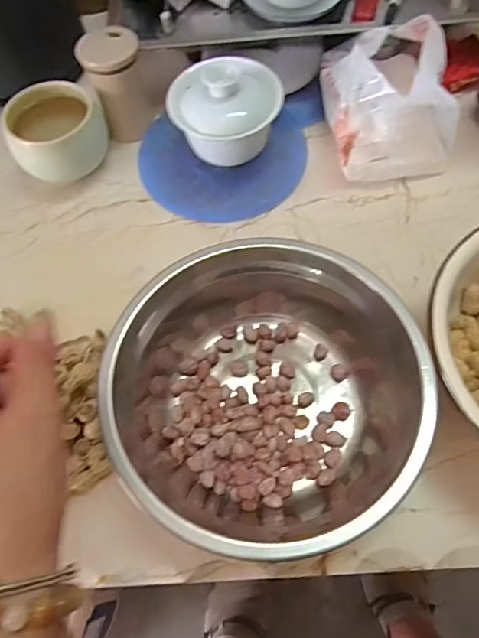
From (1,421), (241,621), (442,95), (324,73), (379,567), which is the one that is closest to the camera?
(1,421)

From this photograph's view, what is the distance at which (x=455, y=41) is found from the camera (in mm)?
501

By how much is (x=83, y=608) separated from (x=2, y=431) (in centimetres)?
38.2

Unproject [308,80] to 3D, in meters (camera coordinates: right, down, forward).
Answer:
(0.069, -0.238, 0.484)

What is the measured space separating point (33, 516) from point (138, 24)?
0.468 metres

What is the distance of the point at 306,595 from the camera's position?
0.683 metres

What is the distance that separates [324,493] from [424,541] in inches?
2.58

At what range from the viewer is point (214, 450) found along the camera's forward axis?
0.321 m

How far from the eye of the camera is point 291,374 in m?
0.347

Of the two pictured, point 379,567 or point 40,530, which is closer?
point 40,530

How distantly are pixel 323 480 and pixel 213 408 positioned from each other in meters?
0.087

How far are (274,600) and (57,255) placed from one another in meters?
0.560

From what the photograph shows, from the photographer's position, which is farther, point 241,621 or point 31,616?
point 241,621

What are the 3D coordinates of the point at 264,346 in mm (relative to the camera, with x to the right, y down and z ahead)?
(18, 20, 357)

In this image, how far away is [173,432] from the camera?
32.7 centimetres

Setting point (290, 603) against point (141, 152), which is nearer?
point (141, 152)

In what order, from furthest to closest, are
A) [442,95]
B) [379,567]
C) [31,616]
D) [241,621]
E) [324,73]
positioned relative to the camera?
[241,621]
[324,73]
[442,95]
[379,567]
[31,616]

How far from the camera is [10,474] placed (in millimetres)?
201

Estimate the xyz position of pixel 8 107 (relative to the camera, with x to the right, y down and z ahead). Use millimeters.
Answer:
(-197, -180, 413)

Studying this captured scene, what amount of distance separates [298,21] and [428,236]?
0.240 m

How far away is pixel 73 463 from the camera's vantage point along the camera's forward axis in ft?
1.024

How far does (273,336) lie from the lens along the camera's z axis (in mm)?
361

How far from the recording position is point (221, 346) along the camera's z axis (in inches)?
14.28
